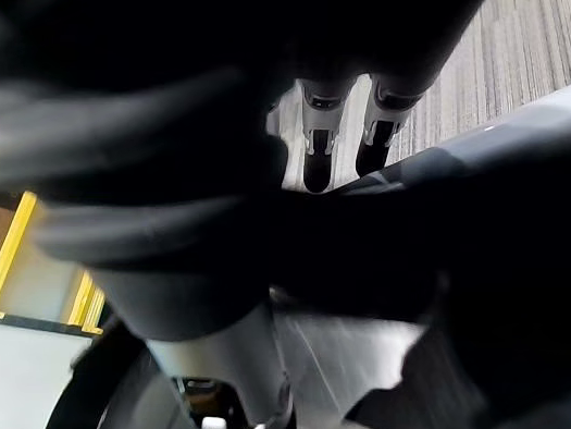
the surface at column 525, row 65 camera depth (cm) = 55.9
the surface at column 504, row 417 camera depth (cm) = 9.8
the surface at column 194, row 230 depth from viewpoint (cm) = 5.4
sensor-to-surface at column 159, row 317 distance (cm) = 6.5
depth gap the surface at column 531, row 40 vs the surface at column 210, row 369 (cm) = 50.3
